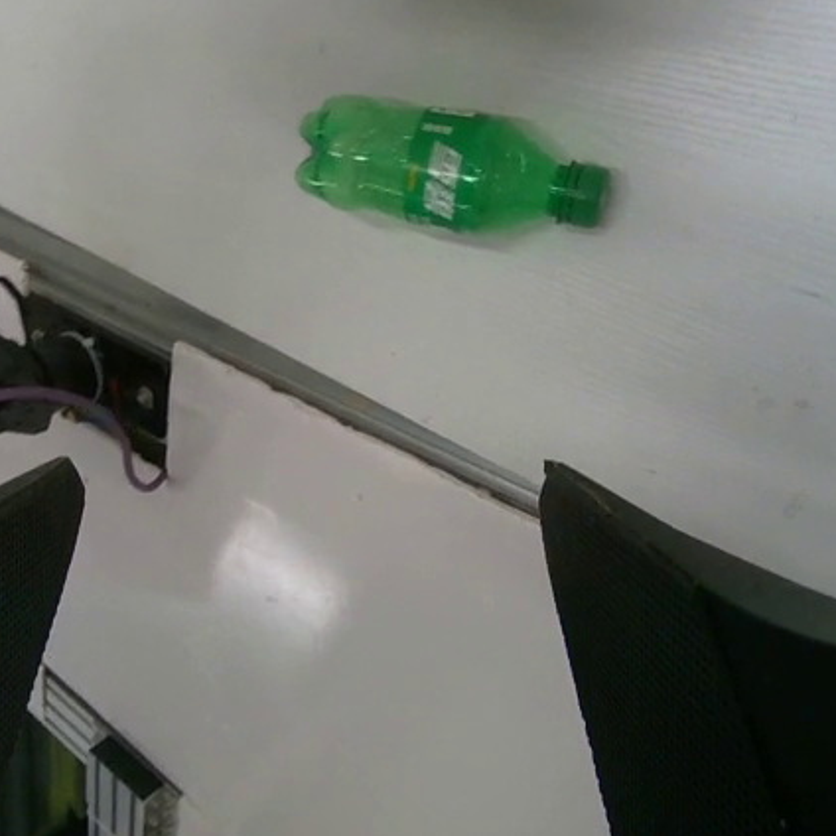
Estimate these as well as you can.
Prompt: If a perception system reported the green bottle near x=470, y=172's side relative to the gripper in the camera view without error, which side would it report, right or left?
Response: Right

Prompt: Gripper's leading side when heading for the green cap near x=580, y=192, camera view: left or right?
Response: Right

